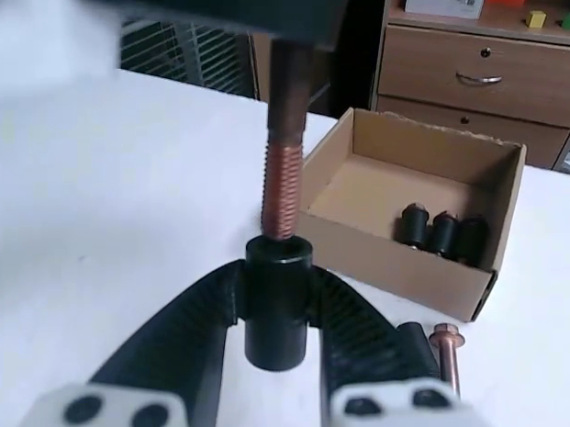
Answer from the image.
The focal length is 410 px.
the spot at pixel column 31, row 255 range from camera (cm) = 34
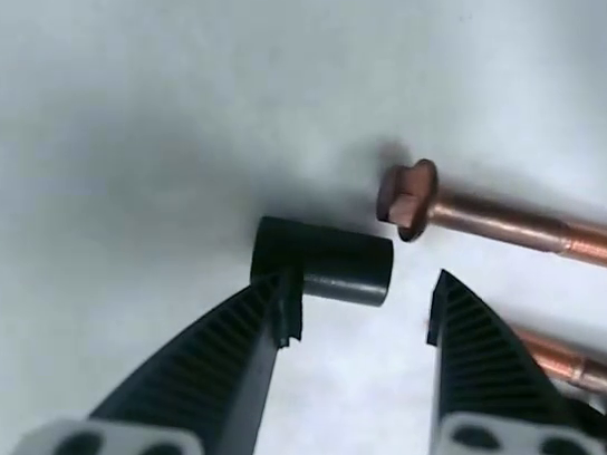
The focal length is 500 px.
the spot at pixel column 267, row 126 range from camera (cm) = 13
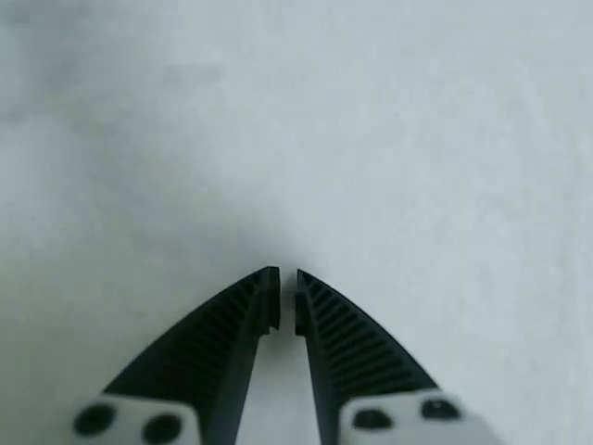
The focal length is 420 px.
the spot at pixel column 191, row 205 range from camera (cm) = 14
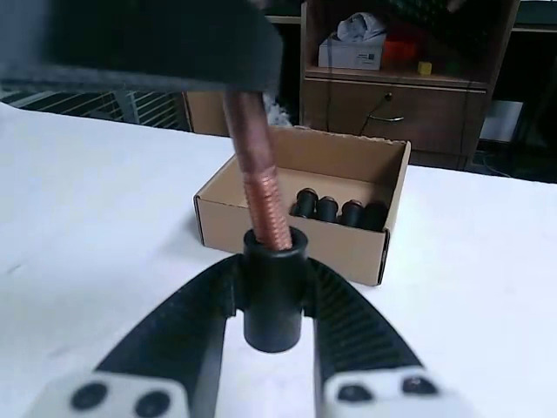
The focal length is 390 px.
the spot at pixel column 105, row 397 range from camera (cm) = 7
